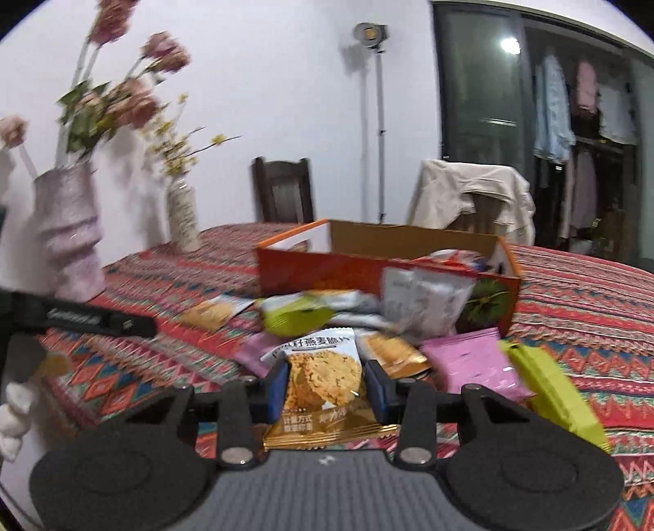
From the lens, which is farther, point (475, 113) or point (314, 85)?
point (475, 113)

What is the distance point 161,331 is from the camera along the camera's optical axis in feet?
1.037

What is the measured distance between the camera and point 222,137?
0.657m

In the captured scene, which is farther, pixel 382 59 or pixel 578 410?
pixel 382 59

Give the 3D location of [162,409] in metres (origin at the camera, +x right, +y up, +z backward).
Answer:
(-0.049, -0.034, -0.075)

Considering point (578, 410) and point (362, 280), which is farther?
point (362, 280)

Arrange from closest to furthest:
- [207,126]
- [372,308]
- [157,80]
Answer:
[372,308] < [157,80] < [207,126]

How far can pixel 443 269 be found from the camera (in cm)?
28.8

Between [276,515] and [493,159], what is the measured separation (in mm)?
2292

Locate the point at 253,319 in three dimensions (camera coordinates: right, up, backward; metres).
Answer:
(-0.088, -0.029, -0.348)

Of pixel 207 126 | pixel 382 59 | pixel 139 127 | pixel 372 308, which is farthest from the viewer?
pixel 382 59

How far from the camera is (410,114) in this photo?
1.684m

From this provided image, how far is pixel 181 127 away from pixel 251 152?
0.328 m

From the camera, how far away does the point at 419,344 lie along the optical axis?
28.3 cm

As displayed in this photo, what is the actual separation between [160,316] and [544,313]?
510 mm

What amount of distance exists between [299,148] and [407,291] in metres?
1.180

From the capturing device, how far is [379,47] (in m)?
1.464

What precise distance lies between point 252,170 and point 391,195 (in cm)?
113.7

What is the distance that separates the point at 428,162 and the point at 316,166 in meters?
0.546

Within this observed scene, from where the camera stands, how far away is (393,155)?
1.798 meters

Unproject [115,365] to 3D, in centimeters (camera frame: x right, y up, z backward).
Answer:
(-22.2, -7.3, -25.4)

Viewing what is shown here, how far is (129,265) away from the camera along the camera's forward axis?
22.56 inches

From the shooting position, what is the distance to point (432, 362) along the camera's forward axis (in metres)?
0.245
